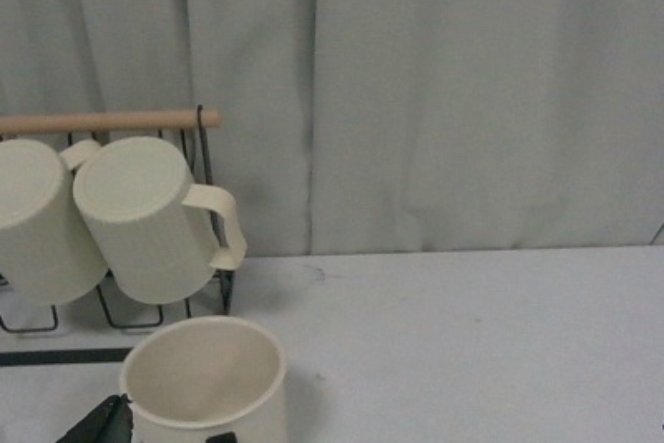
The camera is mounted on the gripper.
[request] Give the along-axis distance from the fingertip plane to the cup at [203, 384]. No need to be exact. Reply in plain English.
[reply] Something like 26 centimetres.
[request] How far apart are the fingertips and the small white mug at [143, 206]? No need to be exact. Reply in plain English.
[reply] I'd put it at 33 centimetres.
[request] Which way should the end effector shift to line up with the cup at [203, 384], left or right? Reply in plain English.
[reply] Left.
